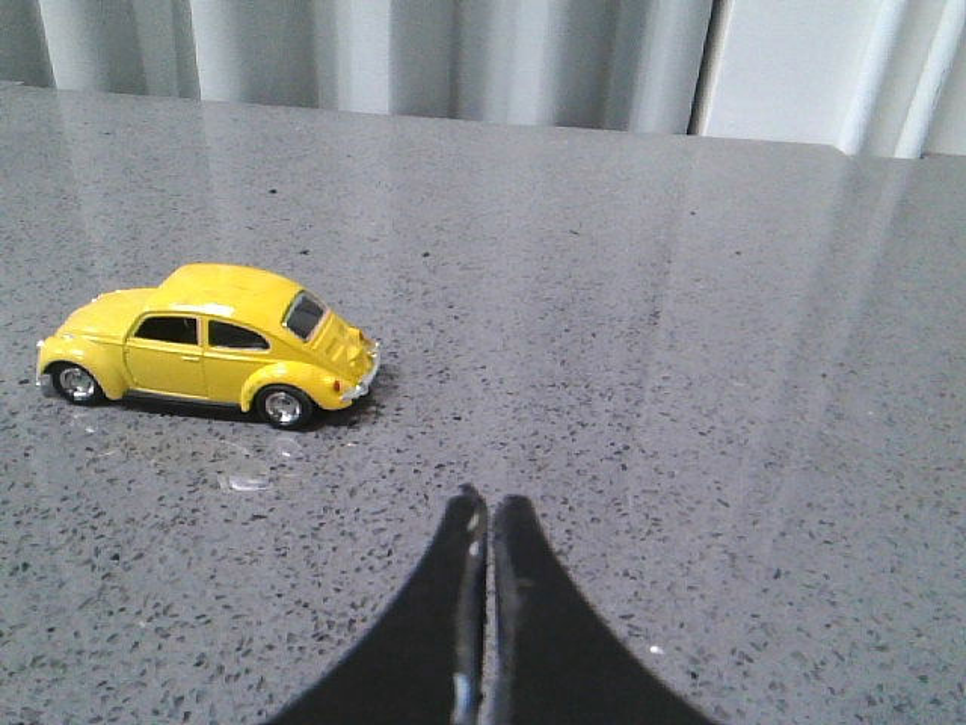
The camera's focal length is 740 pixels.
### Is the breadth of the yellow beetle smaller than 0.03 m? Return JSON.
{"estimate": false}

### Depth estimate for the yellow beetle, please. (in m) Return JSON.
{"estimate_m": 0.234}

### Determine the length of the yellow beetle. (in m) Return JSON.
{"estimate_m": 0.104}

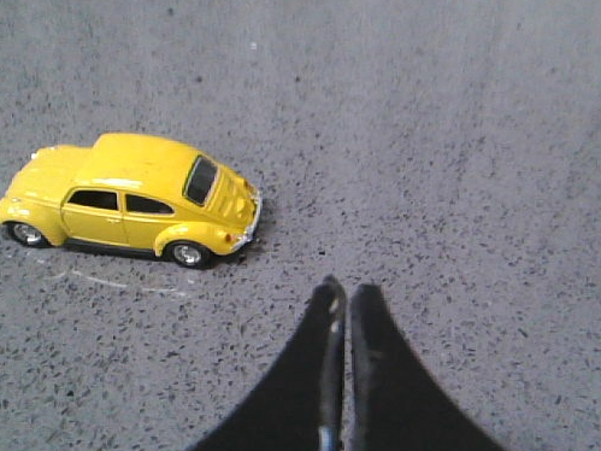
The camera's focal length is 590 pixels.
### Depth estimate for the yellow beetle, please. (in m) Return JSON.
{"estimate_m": 0.236}

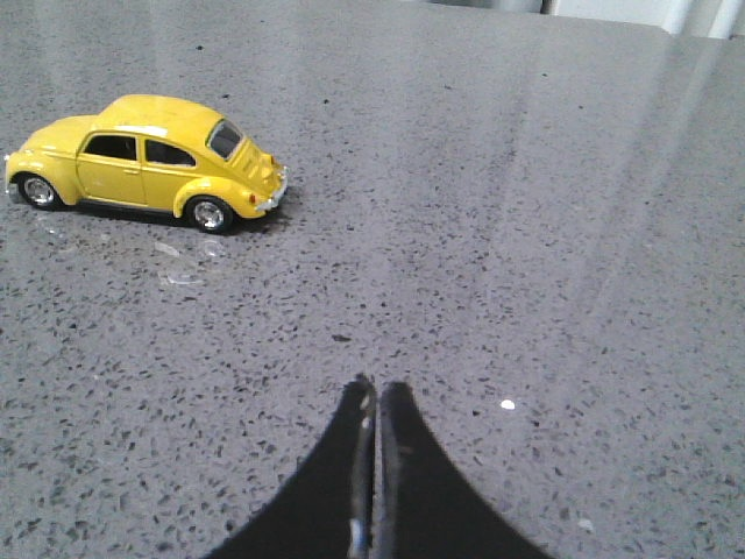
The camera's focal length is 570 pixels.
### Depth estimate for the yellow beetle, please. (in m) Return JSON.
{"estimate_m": 0.219}

